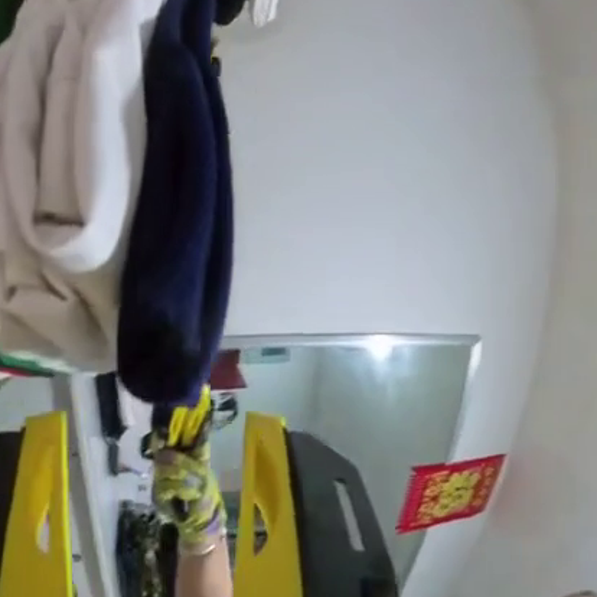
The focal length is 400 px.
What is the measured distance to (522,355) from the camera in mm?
2053

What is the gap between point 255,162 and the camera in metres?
1.612

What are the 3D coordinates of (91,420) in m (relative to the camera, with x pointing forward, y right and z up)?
(1.103, -0.638, -0.365)

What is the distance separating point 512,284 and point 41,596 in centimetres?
223.7

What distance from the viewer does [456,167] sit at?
1.830 meters

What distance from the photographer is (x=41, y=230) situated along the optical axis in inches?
4.69

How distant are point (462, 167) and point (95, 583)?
229.1 centimetres

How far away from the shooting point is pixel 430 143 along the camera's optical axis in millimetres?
1786

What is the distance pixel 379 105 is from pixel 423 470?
169.0 cm

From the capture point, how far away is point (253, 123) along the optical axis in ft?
5.230

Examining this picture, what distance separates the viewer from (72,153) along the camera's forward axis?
0.124 m

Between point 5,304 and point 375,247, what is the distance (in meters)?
1.714

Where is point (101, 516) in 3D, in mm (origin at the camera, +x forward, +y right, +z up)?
(1078, -627, -708)

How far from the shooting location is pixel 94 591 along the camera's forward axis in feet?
3.469

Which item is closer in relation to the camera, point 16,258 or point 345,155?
point 16,258

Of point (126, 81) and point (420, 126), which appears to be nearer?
point (126, 81)

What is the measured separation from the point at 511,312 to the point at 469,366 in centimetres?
35.9

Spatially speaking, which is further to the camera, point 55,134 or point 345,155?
point 345,155

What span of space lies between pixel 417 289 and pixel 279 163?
2.581 ft

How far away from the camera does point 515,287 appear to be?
1.986m

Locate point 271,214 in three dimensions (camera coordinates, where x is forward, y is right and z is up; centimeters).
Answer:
(164.9, -9.5, 33.6)
